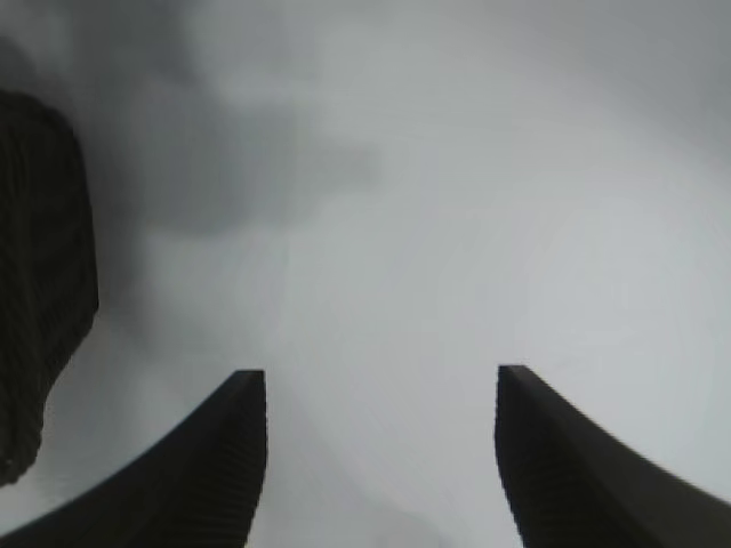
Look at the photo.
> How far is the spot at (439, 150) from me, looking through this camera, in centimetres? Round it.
The distance from the camera to the spot at (439, 150) is 30 cm.
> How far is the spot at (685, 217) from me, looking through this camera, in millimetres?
Relative to the camera, the spot at (685, 217) sits at a depth of 293 mm.
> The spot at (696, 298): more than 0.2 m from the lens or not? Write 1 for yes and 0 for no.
1
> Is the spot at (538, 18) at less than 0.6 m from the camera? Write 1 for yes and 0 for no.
1
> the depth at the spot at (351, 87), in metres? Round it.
In camera coordinates, the spot at (351, 87) has a depth of 0.29 m.
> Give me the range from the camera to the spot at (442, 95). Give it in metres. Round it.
The z-distance from the camera to the spot at (442, 95) is 0.29 m.
